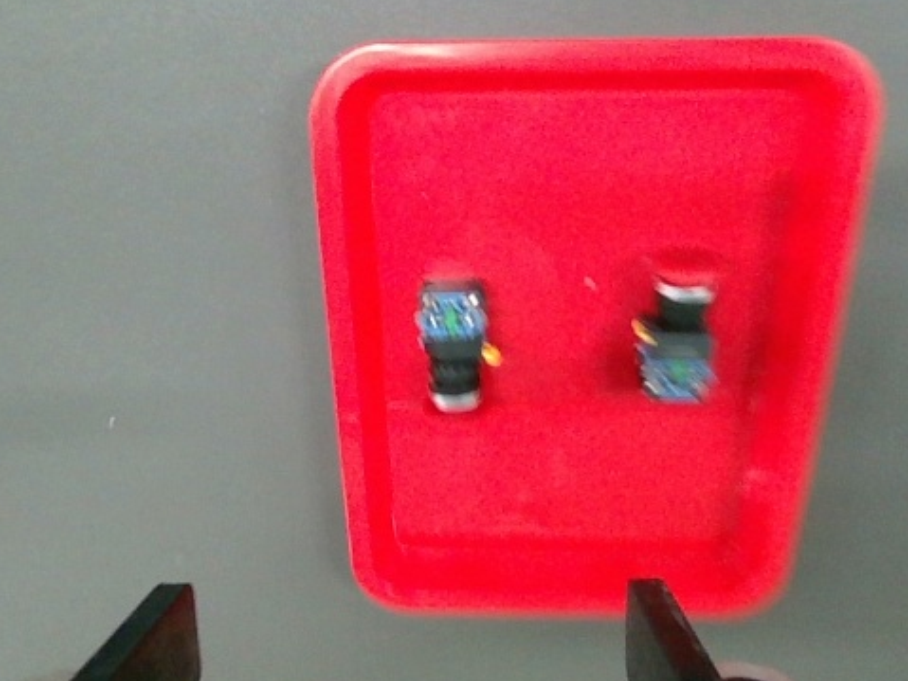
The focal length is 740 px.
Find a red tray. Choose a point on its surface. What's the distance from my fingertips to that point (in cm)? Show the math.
Where the fingertips would meet: at (414, 629), depth ~ 16.4 cm
Red tray: at (558, 171), depth ~ 38.0 cm
Ahead = object depth - fingertip depth = 38.0 - 16.4 = 21.6 cm
Right of the fingertips ~ 6.1 cm
Down from the fingertips ~ -15.5 cm
Straight-line distance = sqrt(ahead**2 + right**2 + down**2) = sqrt(21.6**2 + 6.1**2 + (-15.5)**2) = 27.3 cm
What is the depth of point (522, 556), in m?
0.477
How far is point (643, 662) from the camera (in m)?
0.136
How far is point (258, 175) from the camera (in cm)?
38.7
